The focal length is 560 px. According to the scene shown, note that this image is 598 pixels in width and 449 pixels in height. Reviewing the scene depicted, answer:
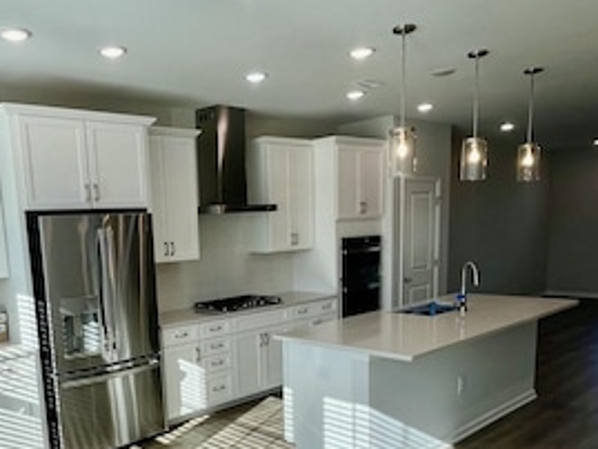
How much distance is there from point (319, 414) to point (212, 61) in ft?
8.04

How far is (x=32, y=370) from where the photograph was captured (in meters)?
3.50

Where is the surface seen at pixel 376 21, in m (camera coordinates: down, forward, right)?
(-1.07, 3.47, 0.38)

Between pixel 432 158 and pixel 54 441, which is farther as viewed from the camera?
pixel 432 158

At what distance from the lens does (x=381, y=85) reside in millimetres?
5014

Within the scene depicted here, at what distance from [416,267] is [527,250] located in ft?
16.3

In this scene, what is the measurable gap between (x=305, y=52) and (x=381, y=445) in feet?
8.43

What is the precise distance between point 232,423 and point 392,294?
2616mm

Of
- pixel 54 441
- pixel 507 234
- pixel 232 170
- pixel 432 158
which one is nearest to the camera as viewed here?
pixel 54 441

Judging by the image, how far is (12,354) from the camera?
3394mm

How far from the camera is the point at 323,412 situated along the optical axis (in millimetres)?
3617

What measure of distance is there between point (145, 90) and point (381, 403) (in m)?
3.00

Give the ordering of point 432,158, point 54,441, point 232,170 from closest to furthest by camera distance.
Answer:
point 54,441 → point 232,170 → point 432,158

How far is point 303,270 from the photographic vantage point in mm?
6101

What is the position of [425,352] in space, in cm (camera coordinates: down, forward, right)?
(74, 320, 69)

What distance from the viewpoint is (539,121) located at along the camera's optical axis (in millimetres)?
7894

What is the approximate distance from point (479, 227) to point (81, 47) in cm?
783

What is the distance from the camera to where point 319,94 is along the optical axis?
17.1ft

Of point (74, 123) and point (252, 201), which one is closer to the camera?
point (74, 123)

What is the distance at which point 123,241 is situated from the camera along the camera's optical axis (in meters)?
3.97

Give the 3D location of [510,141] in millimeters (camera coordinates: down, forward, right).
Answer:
(-1171, 9938, 3225)

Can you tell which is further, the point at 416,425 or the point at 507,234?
the point at 507,234

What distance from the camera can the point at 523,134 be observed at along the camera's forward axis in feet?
30.5
